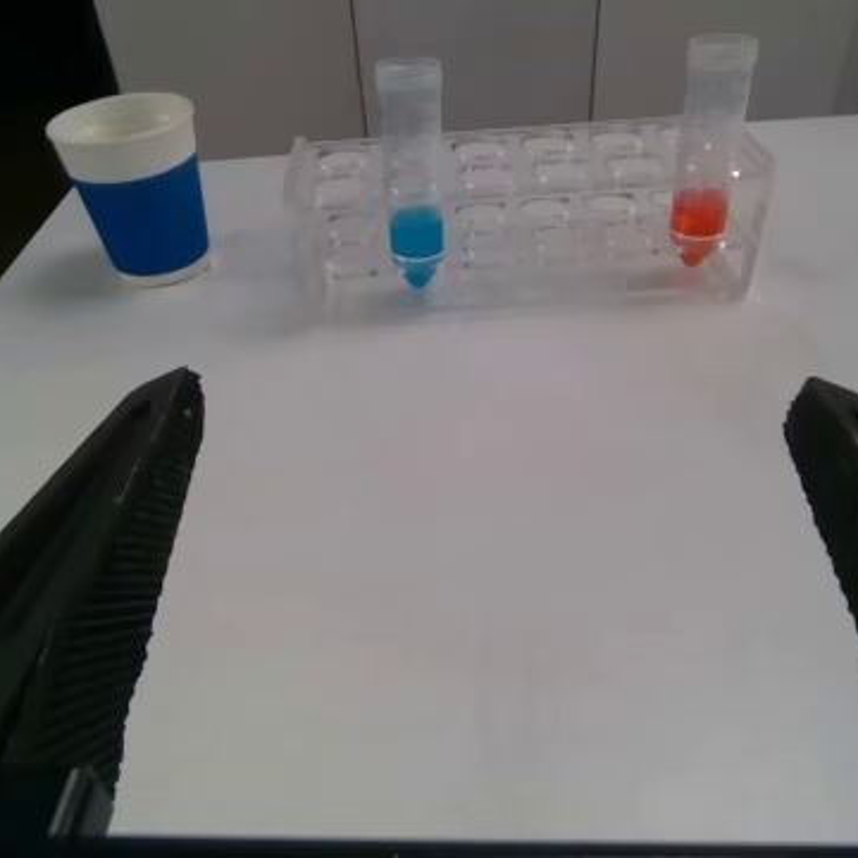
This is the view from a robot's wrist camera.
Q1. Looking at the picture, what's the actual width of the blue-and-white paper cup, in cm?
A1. 6.2

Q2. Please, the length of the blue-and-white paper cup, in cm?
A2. 10.7

